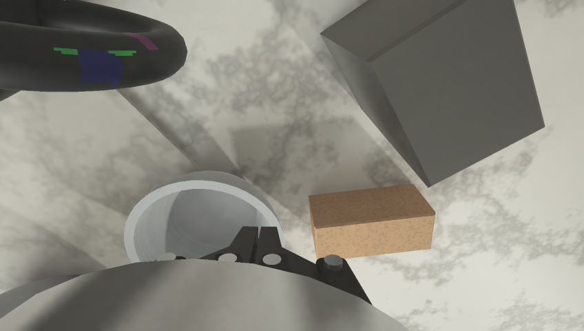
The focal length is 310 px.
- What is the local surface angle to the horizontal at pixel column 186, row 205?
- Approx. 0°
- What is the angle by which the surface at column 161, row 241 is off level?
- Approx. 67°
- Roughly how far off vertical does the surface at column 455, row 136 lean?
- Approx. 90°
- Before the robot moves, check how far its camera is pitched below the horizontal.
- Approx. 62°
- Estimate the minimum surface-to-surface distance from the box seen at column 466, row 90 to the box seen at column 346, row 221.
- Approx. 4 centimetres
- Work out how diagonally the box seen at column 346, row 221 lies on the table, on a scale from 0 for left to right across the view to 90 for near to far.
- Approx. 6°
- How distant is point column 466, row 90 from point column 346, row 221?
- Approx. 8 centimetres
